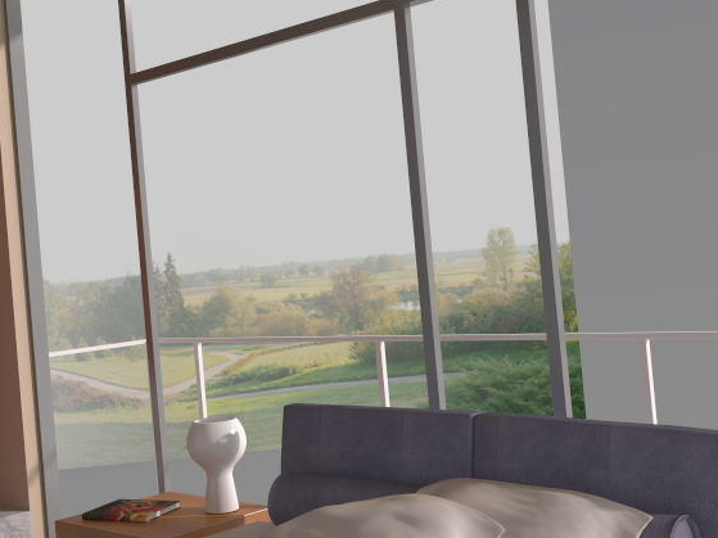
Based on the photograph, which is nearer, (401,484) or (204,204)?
(401,484)

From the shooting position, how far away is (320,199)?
76.1 ft

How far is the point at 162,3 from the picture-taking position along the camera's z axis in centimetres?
2270

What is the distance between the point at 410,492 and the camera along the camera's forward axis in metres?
3.53

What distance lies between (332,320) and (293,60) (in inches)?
210

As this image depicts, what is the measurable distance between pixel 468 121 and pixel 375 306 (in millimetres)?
4256

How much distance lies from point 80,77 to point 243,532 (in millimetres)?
19868

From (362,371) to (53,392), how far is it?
6.25 metres

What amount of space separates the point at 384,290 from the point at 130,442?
19.6ft

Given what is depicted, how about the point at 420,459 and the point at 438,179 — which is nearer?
the point at 420,459

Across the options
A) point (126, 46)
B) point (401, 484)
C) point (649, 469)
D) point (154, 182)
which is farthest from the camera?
point (154, 182)

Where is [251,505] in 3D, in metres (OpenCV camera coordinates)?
(-0.41, 0.89, 4.32)

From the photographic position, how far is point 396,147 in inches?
922

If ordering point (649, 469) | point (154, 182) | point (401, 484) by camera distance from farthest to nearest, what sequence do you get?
point (154, 182) → point (401, 484) → point (649, 469)

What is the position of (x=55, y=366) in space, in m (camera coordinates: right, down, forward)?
(-6.05, 1.96, 22.41)

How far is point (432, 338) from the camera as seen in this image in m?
4.18

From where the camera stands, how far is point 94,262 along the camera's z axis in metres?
22.5

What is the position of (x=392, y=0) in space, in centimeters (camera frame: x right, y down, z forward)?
(12, -100, 424)

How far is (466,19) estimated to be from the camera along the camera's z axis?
23.6 meters

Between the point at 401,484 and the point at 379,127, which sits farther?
the point at 379,127

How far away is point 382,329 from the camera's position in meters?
23.4

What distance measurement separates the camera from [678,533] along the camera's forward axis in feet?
9.71

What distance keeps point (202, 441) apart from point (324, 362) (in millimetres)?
19096
